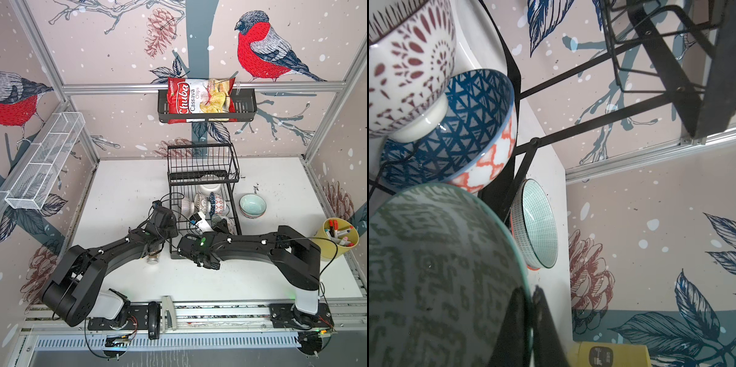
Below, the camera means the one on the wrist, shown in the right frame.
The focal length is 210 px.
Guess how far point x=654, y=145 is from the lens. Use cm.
73.4 cm
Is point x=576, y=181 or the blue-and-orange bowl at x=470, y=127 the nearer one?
The blue-and-orange bowl at x=470, y=127
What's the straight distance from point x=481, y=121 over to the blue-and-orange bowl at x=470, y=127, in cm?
1.2 cm
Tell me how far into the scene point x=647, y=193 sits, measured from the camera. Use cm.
68.4 cm
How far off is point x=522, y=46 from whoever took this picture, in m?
0.477 m
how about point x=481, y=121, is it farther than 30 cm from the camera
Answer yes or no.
No
